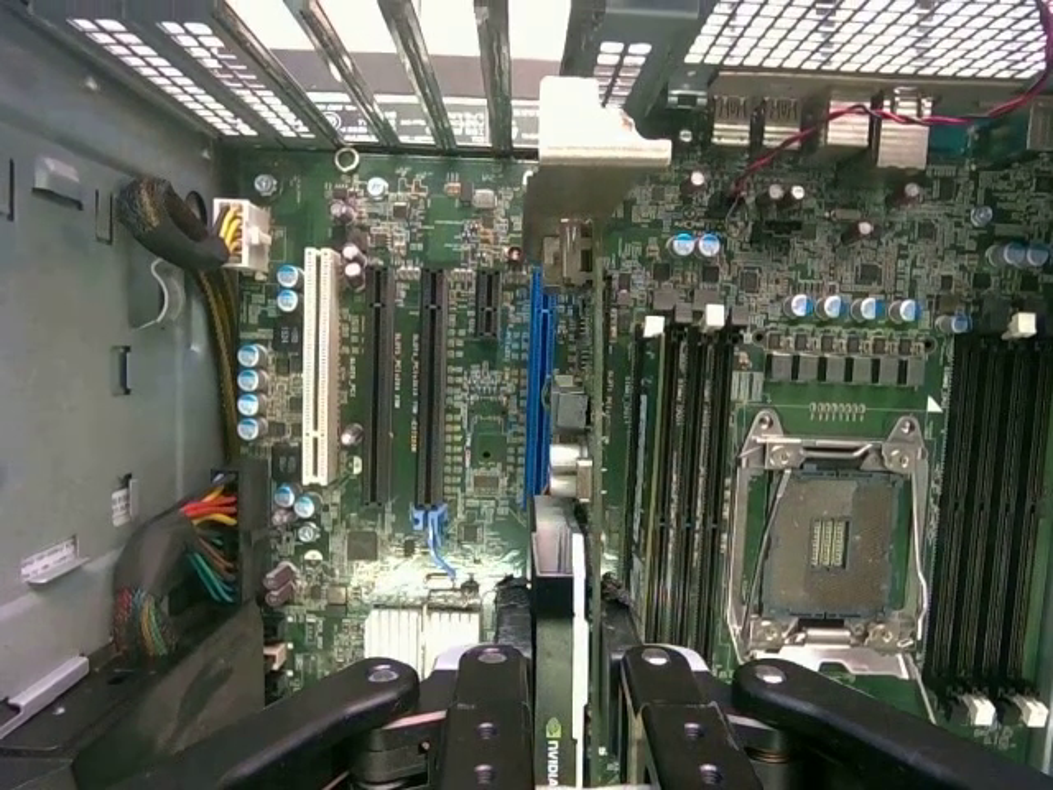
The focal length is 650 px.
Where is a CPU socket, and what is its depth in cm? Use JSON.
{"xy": [828, 588], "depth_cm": 25.3}
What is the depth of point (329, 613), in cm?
25.4
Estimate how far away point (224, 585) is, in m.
0.226
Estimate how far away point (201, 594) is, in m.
0.215
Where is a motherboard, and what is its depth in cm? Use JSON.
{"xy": [828, 374], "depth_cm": 24.3}
